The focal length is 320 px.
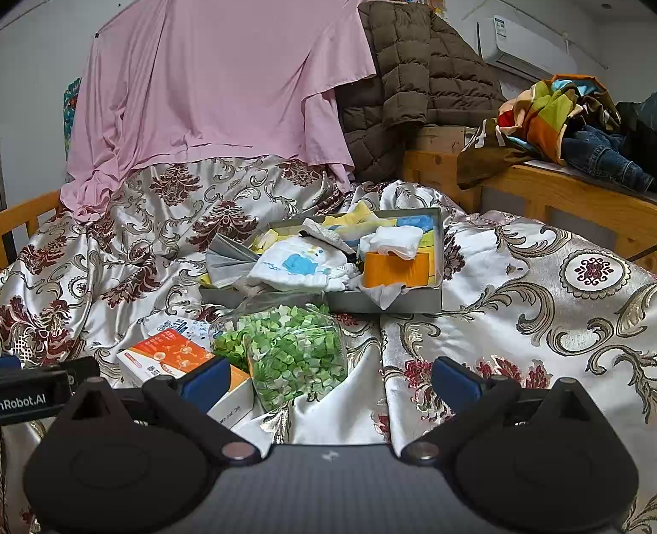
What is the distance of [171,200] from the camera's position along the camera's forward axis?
2.524 feet

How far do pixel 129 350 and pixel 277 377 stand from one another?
162mm

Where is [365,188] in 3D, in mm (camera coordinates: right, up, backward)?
(108, 229, -896)

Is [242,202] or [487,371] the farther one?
[242,202]

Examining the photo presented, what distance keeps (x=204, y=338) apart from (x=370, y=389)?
20.0 centimetres

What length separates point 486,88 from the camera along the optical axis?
0.826 meters

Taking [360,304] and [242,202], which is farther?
[242,202]

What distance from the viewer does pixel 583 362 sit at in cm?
21.6

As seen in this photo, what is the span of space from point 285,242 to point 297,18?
116.5 centimetres

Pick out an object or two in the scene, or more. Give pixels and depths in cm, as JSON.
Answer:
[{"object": "grey cloth", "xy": [226, 254], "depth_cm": 51.0}, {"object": "pink sheet", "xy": [209, 86], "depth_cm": 101.0}, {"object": "grey tray", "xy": [432, 300], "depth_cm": 34.6}]

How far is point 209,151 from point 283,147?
0.296 metres

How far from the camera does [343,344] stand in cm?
29.4

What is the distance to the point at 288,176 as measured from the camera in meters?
0.840

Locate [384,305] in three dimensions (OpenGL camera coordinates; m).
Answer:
(0.058, -0.039, -0.317)

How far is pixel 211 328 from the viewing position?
0.329 m

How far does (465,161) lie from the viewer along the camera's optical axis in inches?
23.61

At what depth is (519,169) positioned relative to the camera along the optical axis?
1.557 feet

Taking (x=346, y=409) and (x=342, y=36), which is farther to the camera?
(x=342, y=36)
